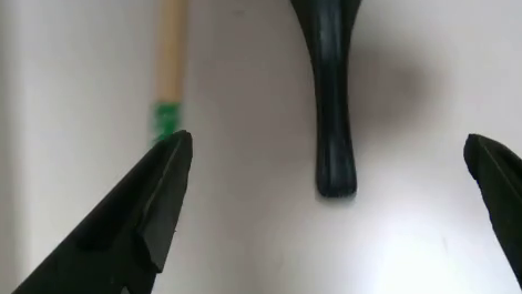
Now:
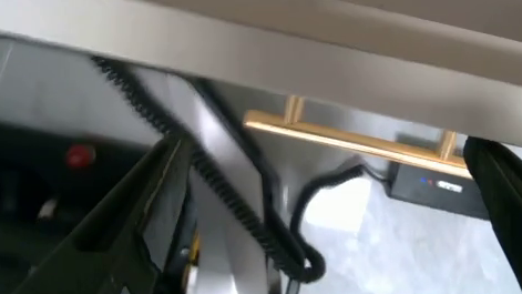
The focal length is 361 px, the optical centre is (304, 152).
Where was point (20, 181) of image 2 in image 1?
out of view
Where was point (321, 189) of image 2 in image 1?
out of view
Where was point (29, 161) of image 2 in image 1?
out of view
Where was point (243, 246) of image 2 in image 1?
out of view
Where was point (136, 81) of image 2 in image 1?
out of view
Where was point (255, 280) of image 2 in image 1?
out of view
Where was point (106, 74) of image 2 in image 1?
out of view
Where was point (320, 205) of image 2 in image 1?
out of view
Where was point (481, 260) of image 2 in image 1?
out of view
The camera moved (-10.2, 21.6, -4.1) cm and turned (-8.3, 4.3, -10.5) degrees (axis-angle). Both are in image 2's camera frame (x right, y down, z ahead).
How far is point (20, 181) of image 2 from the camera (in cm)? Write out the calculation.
In image 1: out of view, so can't triangulate
Depth by eye: about 45.8 cm
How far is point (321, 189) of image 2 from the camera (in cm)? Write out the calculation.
In image 1: out of view, so can't triangulate
Depth by eye: about 72.3 cm
